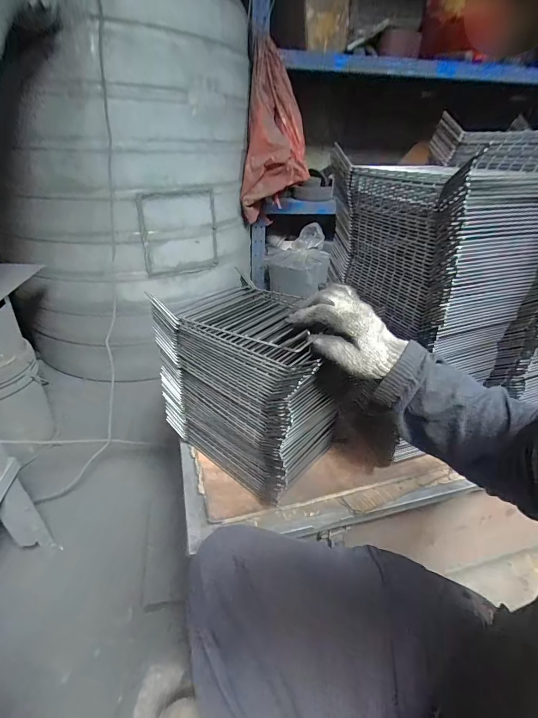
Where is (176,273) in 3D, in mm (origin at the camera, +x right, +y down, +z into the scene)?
(-376, -348, 1413)

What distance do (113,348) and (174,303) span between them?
1.109 ft

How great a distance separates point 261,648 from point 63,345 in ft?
5.050

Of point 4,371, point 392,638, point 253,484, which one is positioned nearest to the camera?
point 392,638

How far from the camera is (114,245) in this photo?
1256 millimetres

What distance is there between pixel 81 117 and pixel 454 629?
148.4 centimetres

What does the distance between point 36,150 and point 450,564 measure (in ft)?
5.555

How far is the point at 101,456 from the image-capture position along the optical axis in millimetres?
1195

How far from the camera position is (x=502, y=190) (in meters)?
0.460

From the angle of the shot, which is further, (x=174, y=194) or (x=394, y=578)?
(x=174, y=194)

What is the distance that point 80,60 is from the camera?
3.200ft

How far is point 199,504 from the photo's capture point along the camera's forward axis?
593 millimetres

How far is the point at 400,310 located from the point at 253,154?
44.50 inches

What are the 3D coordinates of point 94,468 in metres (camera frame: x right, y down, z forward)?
(-0.582, 0.364, 1.159)

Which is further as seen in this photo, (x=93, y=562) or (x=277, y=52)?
(x=277, y=52)

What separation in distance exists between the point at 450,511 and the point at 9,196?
1.659m

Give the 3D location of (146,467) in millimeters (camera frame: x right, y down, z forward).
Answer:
(-408, 360, 1164)

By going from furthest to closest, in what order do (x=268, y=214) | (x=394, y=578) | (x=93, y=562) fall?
1. (x=268, y=214)
2. (x=93, y=562)
3. (x=394, y=578)

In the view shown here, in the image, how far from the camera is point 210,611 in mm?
422

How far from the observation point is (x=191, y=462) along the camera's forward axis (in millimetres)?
665

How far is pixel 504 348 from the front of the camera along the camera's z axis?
610 mm

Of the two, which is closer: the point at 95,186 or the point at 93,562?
the point at 93,562

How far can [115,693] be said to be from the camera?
0.738 meters
